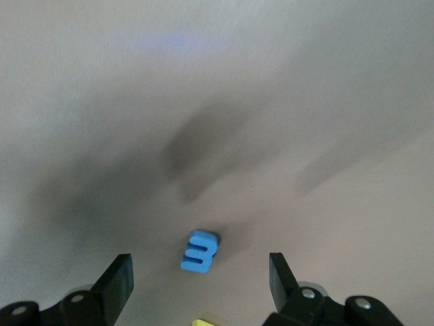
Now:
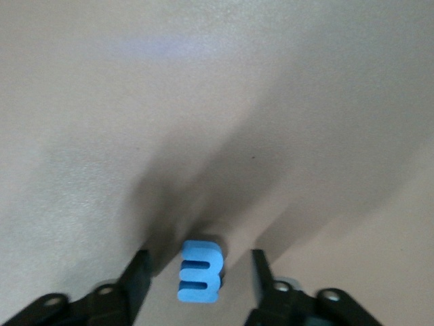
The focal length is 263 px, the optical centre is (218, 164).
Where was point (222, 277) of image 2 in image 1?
[213, 257]
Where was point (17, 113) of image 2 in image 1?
[90, 127]
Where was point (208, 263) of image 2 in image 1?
[206, 248]
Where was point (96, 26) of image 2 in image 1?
[161, 78]
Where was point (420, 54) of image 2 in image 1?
[384, 136]
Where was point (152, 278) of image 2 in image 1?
[164, 250]
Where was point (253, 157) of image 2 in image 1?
[253, 183]
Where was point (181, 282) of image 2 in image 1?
[184, 256]
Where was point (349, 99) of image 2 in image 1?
[328, 157]
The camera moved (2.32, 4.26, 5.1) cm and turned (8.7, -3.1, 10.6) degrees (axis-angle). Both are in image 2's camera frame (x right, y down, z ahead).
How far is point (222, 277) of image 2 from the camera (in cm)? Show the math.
Same point in image 1: (213, 257)
Lens distortion: small
With the camera's turn undone = (213, 257) rotated by (-8.7, 3.1, -10.6) degrees = (250, 303)
Disparity in x = 250 − 222 = 28 px
Pixels from centre = 250 − 218 = 32 px
Depth = (focal length × move right − pixels from centre × move ahead) ÷ disparity = (263 × 2.32 − 32 × 5.1) ÷ 28 = (610.16 − 163.2) ÷ 28 = 446.96 ÷ 28 = 16.0 cm
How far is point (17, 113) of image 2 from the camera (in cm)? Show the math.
Same point in image 1: (90, 127)
Lens distortion: small
With the camera's turn undone = (90, 127) rotated by (-8.7, 3.1, -10.6) degrees = (107, 190)
Disparity in x = 107 − 17 = 90 px
Pixels from centre = 107 − 218 = -111 px
Depth = (focal length × move right − pixels from centre × move ahead) ÷ disparity = (263 × 2.32 − (-111) × 5.1) ÷ 90 = (610.16 − (-566.1)) ÷ 90 = 1176.26 ÷ 90 = 13.1 cm
